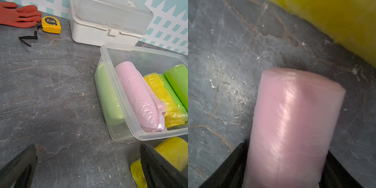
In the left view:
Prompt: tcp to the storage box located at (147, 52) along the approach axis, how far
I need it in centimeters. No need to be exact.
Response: The storage box located at (147, 52) is 24 centimeters ahead.

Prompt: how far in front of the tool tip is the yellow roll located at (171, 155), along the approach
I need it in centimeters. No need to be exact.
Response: Approx. 6 centimeters.

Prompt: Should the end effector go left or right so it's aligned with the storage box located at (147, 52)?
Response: Right!

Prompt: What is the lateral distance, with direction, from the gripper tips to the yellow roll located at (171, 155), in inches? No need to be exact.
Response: Roughly 6 inches right for the yellow roll located at (171, 155).

